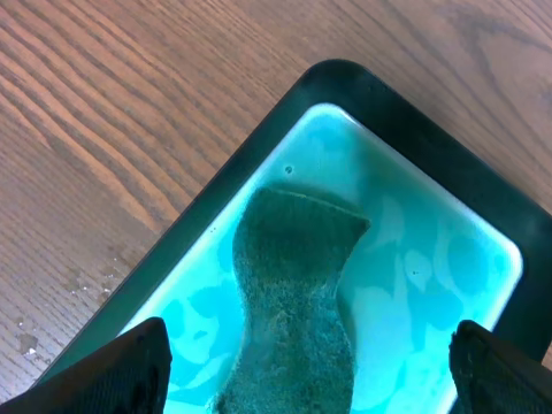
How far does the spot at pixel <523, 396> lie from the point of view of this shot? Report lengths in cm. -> 6.1 cm
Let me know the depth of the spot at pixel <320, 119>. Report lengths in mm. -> 228 mm
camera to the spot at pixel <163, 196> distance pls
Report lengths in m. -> 0.216 m
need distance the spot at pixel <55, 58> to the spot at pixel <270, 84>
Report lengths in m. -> 0.124 m
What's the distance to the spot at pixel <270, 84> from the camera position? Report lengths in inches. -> 9.3 in
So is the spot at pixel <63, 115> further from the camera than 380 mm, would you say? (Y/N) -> N
